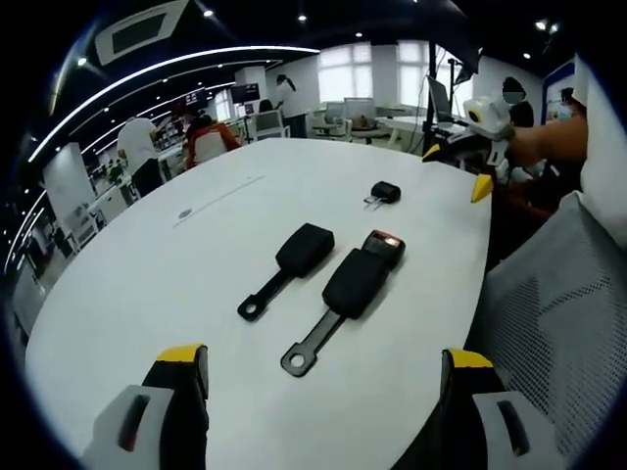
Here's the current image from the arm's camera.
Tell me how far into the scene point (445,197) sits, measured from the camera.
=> The camera is 0.390m from point (445,197).
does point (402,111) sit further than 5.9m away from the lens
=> no
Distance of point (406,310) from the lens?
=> 0.207m.
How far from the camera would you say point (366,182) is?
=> Somewhere near 0.446m.
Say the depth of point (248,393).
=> 0.148m or so.
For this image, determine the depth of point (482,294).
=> It's about 0.218m away.
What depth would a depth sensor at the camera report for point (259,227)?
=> The camera is 0.340m from point (259,227).
